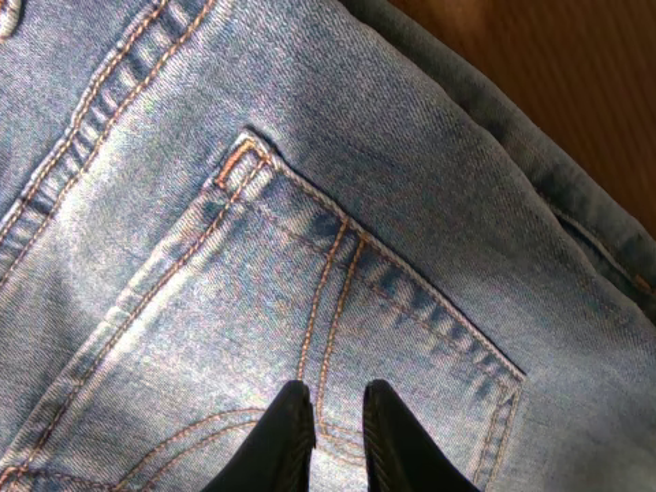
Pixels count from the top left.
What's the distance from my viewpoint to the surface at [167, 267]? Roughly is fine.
0.12 m

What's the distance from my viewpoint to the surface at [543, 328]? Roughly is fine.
0.12 m

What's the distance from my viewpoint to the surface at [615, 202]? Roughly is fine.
0.14 m

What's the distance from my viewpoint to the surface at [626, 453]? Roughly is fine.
0.16 m

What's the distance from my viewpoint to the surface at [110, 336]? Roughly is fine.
0.14 m

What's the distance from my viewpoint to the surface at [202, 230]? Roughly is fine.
0.11 m

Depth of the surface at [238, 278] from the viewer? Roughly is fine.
0.11 m

